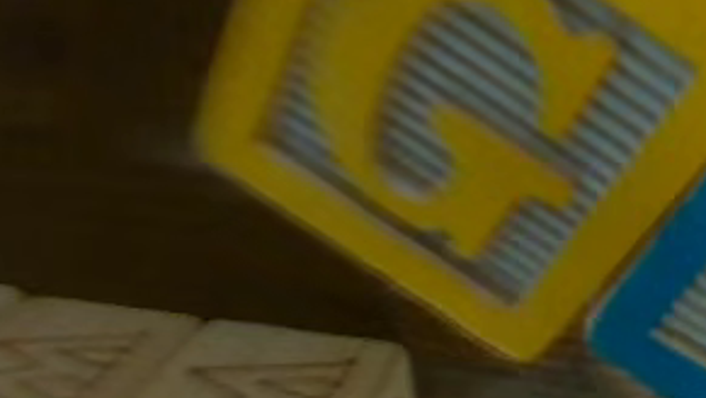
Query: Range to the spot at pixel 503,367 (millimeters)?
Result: ~97 mm
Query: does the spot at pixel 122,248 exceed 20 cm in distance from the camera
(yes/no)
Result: No
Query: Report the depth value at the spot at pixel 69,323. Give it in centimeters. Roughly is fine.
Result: ~12 cm
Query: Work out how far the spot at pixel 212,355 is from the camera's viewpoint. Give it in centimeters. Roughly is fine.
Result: ~11 cm
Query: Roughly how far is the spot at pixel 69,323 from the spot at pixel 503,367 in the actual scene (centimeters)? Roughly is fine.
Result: ~6 cm
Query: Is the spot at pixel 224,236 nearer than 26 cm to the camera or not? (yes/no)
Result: Yes
